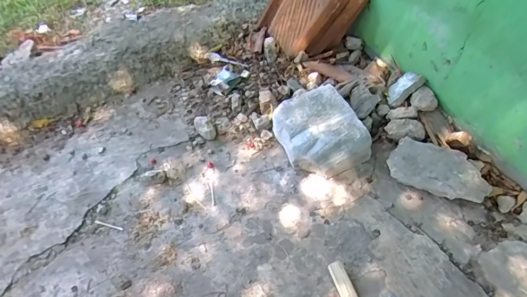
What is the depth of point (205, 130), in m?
1.04
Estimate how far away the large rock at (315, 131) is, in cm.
99.8
